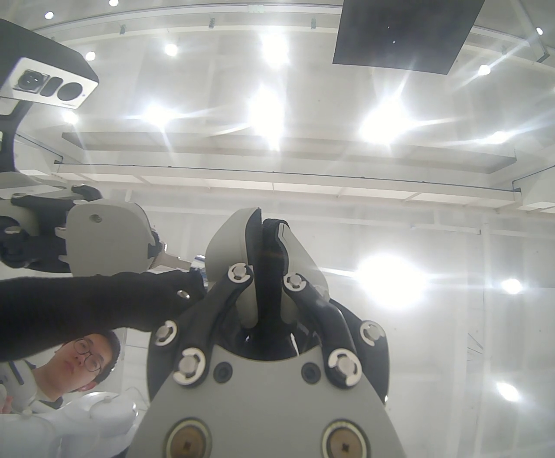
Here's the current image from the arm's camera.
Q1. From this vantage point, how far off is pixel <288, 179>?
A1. approximately 4.804m

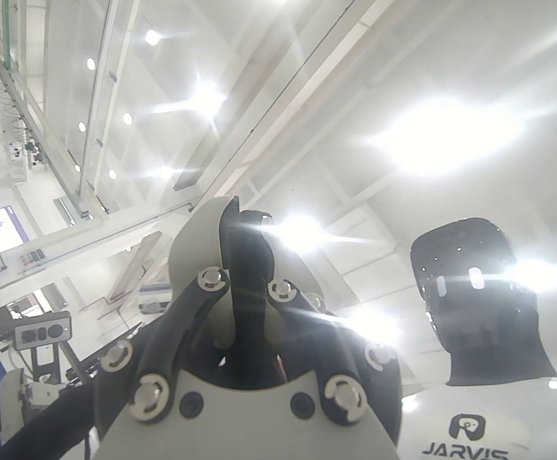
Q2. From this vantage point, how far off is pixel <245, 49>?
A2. approximately 4.356m

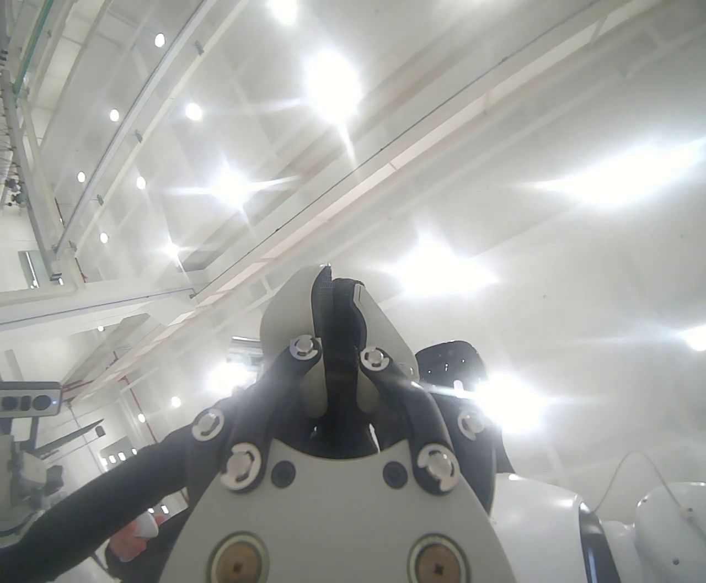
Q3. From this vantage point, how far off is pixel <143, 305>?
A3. approximately 6.149m

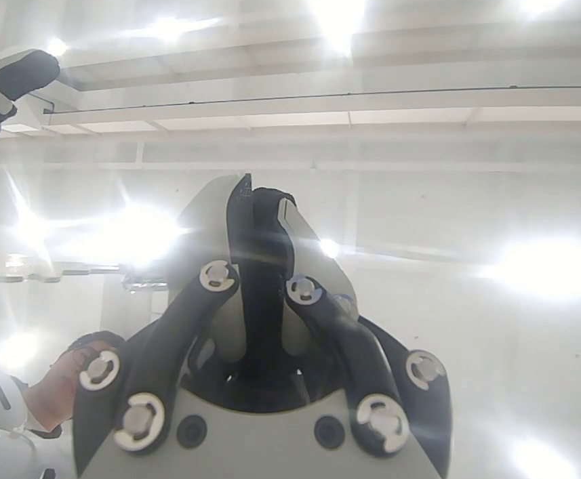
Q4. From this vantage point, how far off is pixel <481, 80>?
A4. approximately 4.079m

